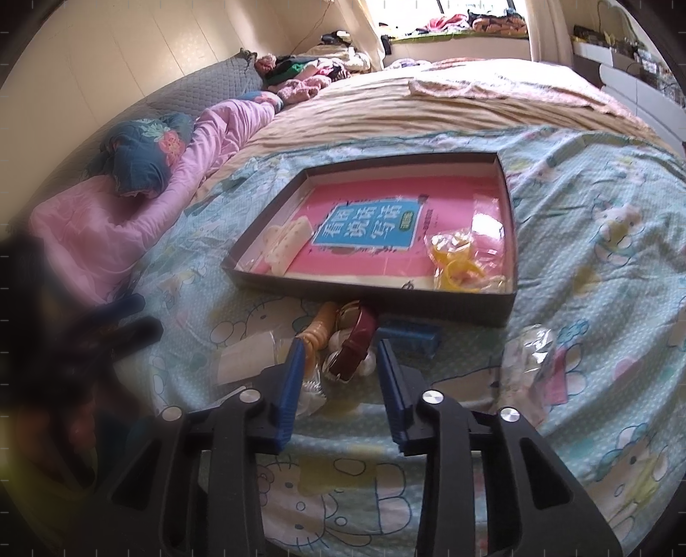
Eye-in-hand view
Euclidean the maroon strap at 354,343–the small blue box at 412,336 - 3.9 centimeters.
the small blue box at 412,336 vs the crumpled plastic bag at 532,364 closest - The crumpled plastic bag.
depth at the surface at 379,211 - 30.9 centimeters.
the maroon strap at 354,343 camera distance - 16.3 centimeters.
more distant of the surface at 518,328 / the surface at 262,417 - The surface at 518,328.
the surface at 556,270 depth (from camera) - 17.6 centimeters.
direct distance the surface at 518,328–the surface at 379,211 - 20.8 centimeters.
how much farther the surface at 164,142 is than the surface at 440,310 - 35.6 centimeters.
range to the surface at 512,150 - 30.1 centimeters.
